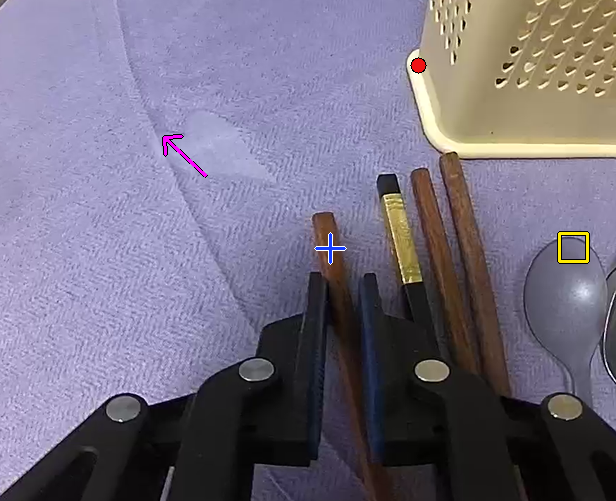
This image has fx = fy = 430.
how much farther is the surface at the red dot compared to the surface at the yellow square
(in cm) 4.9cm
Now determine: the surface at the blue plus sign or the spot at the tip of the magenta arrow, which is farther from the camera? The spot at the tip of the magenta arrow
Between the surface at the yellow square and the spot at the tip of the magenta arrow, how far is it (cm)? 15.3cm
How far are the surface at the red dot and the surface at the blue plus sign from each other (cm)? 9.7cm
